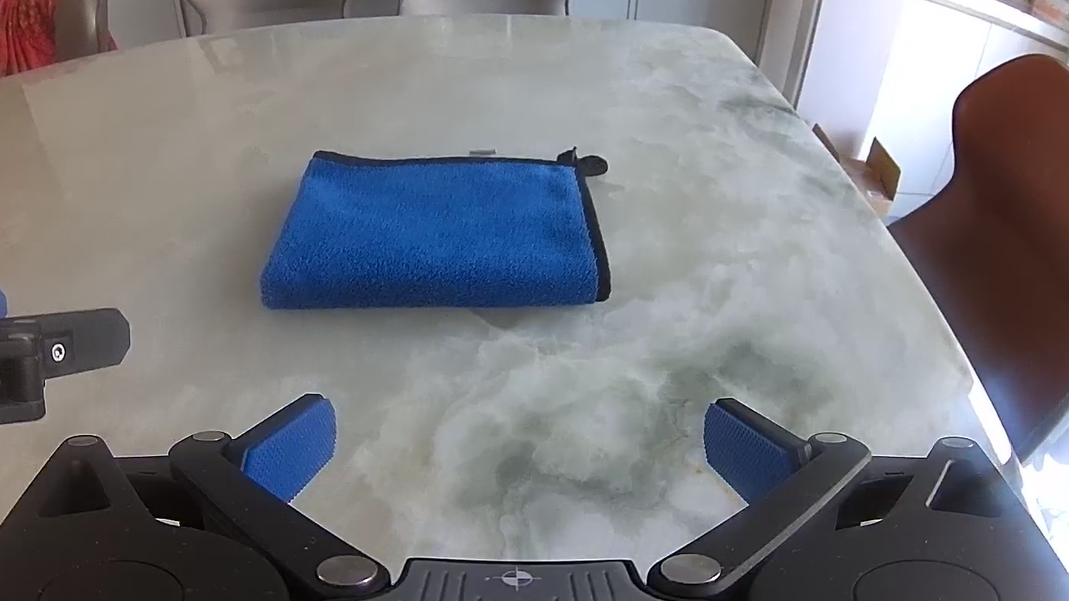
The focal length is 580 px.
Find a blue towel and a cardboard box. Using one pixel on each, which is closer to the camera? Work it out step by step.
Blue towel: pixel (460, 233), depth ≈ 34.3 cm
Cardboard box: pixel (877, 177), depth ≈ 137.1 cm
Comparison: 34.3 < 137.1
Closer to the camera: blue towel
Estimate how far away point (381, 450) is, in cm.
25.4
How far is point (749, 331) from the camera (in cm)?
31.6
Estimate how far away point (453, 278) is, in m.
0.314
